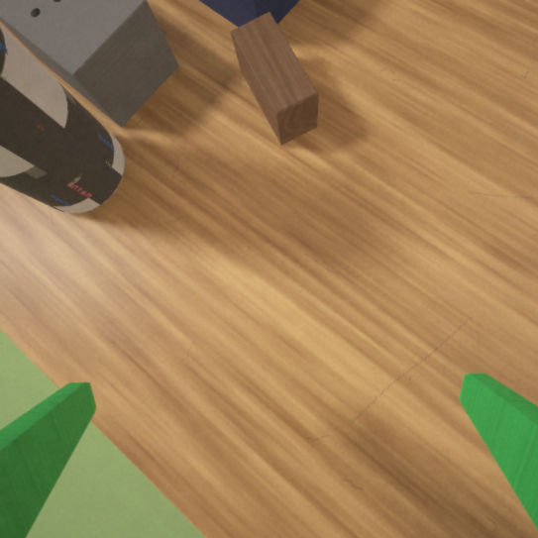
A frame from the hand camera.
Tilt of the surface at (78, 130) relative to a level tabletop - 90°
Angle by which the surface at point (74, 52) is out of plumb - 90°
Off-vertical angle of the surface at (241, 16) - 0°
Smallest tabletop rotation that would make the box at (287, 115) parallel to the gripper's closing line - 66°
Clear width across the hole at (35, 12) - 5 mm
